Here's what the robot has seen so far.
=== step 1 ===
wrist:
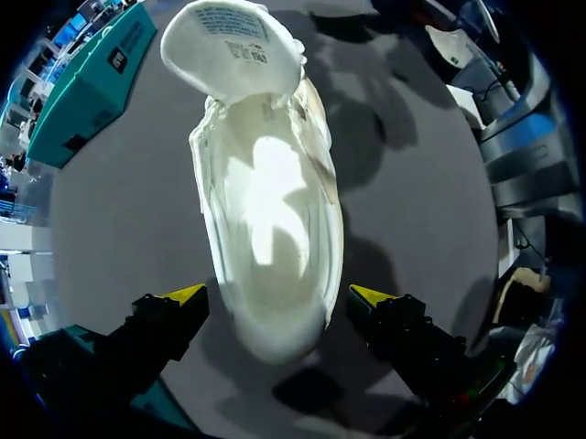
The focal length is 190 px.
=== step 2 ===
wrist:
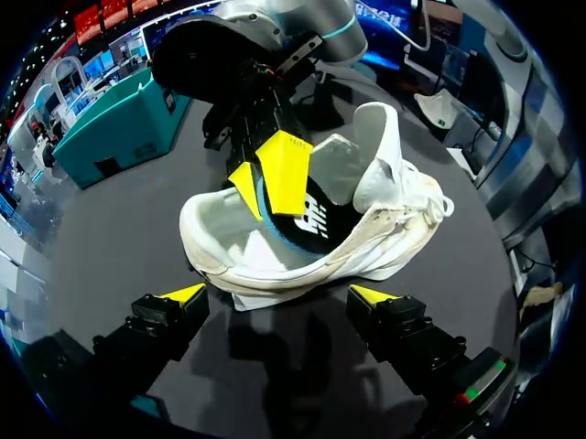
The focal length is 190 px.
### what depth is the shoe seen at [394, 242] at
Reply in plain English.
The camera is separated from the shoe seen at [394, 242] by 15.0cm.

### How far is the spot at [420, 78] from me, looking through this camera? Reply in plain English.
Seen from the camera, the spot at [420, 78] lies at a depth of 219.2cm.

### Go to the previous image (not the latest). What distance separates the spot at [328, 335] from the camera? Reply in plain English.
Seen from the camera, the spot at [328, 335] lies at a depth of 18.2cm.

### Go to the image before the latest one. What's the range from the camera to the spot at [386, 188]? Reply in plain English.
The camera is separated from the spot at [386, 188] by 19.4cm.

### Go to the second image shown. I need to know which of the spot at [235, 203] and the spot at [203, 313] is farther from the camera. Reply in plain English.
Of the spot at [235, 203] and the spot at [203, 313], the camera is farther from the spot at [235, 203].

